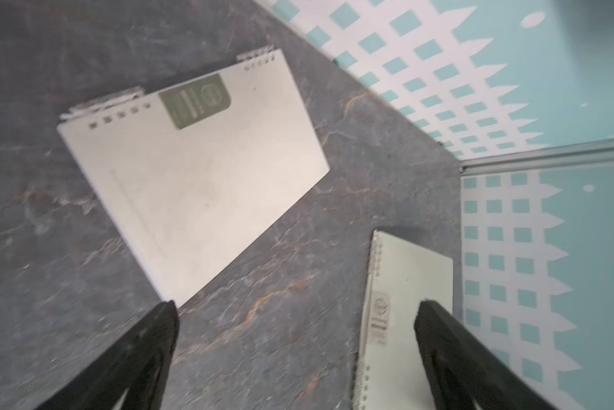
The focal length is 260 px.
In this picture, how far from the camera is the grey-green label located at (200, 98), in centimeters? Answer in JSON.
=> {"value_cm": 24.3}
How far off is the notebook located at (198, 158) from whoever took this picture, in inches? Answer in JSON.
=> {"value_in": 9.1}
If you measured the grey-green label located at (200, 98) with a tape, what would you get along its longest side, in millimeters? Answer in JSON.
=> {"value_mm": 59}
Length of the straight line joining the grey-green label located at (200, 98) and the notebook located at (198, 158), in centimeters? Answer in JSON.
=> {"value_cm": 5.3}
